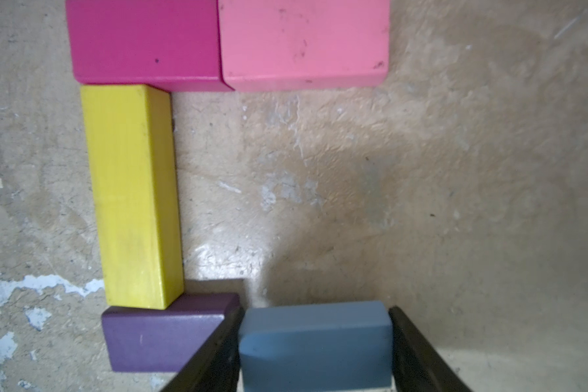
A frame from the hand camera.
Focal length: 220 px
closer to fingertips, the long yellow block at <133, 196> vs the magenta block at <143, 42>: long yellow block
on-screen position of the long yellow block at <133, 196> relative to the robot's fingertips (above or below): above
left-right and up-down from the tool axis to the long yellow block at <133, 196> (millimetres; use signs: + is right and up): (-76, 46)
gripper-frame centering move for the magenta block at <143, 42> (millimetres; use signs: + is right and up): (-64, 98)
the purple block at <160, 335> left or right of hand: left
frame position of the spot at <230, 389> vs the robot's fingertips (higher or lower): lower
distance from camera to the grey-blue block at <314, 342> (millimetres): 80
